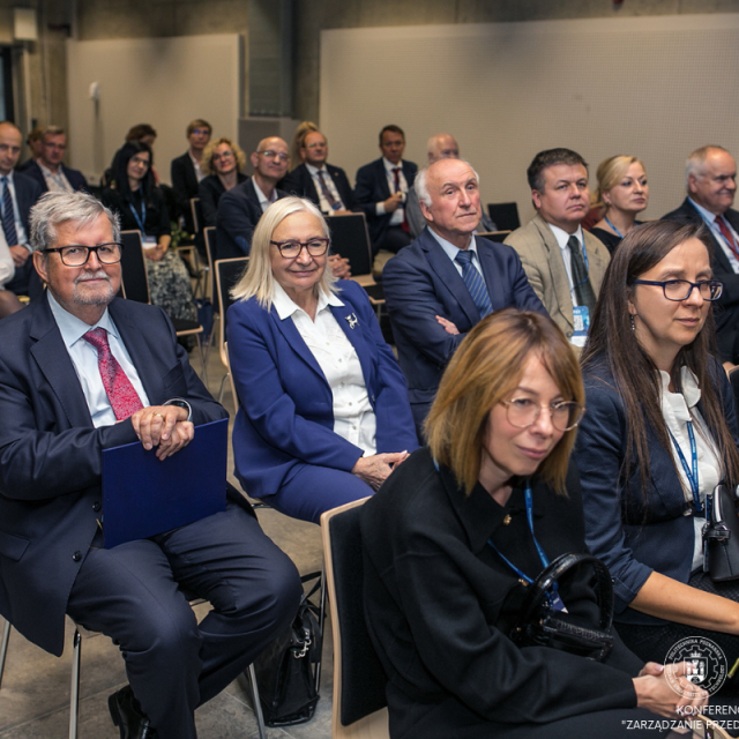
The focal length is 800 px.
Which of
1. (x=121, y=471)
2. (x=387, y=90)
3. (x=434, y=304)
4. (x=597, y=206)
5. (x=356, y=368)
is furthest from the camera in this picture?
(x=387, y=90)

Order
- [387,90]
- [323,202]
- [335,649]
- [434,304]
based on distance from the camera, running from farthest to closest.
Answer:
[387,90] > [323,202] > [434,304] > [335,649]

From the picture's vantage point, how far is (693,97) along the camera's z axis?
6.42 m

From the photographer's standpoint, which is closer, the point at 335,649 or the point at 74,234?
the point at 335,649

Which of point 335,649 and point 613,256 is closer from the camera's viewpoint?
point 335,649

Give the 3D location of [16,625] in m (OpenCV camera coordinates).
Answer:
(-0.87, 0.63, 1.96)

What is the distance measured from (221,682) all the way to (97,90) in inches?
477

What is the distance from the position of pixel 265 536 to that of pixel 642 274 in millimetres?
1200

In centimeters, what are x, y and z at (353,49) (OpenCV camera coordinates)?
(-17, -355, 882)

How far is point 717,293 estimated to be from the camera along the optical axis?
2.04m

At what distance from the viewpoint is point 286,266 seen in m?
2.64

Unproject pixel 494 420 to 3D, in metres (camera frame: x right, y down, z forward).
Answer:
(0.23, 0.09, 1.44)

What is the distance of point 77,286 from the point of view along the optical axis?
213 centimetres

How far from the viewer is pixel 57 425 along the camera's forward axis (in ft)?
6.63

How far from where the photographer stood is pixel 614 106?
689cm

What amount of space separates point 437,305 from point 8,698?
6.53 feet

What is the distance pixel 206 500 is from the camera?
2.10 m

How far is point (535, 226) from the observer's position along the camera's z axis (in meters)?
3.69

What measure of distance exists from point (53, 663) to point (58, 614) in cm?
74

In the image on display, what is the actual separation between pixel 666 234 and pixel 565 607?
97cm

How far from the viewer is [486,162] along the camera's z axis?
785 centimetres

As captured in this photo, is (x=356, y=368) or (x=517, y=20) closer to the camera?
(x=356, y=368)

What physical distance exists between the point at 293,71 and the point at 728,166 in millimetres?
6404
